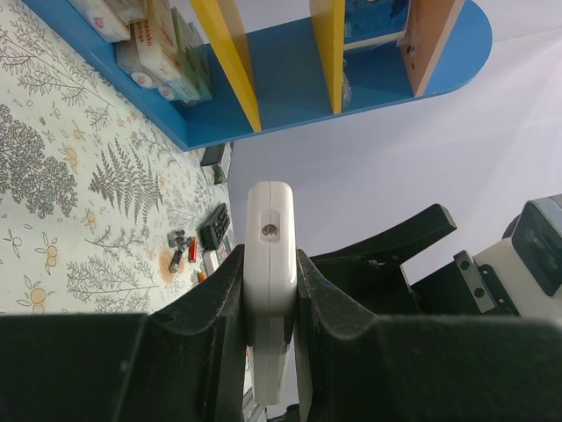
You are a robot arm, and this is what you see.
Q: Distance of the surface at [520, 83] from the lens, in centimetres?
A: around 85.4 centimetres
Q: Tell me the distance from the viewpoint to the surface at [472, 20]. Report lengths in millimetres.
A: around 555 millimetres
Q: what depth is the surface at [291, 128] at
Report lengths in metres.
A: around 0.929 metres
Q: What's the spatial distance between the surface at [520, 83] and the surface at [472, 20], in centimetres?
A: around 41.9 centimetres
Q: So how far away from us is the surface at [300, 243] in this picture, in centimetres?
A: around 85.9 centimetres
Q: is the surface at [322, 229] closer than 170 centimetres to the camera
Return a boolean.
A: true
